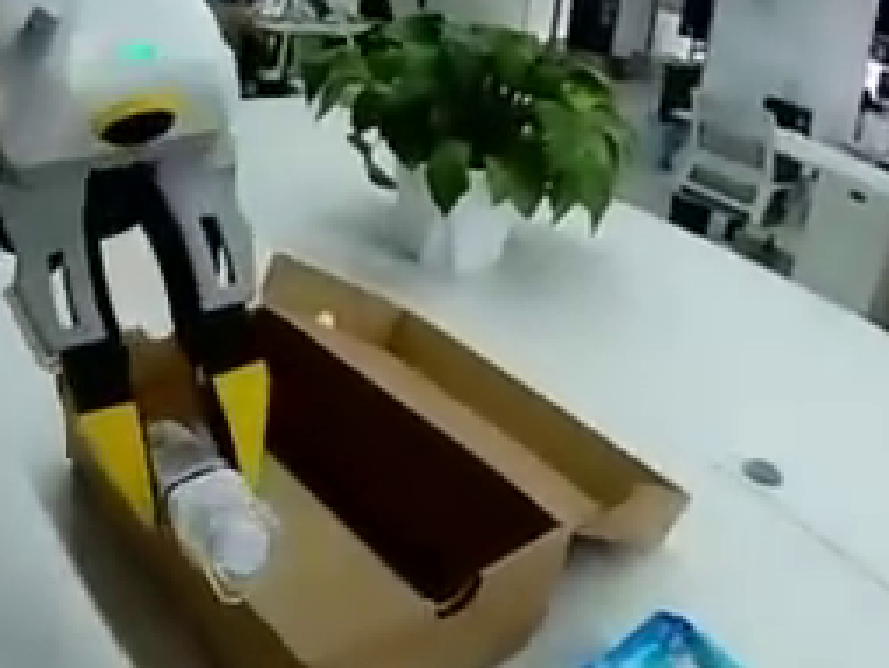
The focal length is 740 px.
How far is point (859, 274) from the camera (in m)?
2.50
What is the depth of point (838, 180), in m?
2.44
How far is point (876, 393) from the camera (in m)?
0.70
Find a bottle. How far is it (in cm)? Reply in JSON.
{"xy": [225, 529], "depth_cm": 21.9}
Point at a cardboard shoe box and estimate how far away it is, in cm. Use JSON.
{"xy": [428, 491], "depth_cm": 41.7}
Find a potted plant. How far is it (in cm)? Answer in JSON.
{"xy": [498, 127], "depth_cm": 71.0}
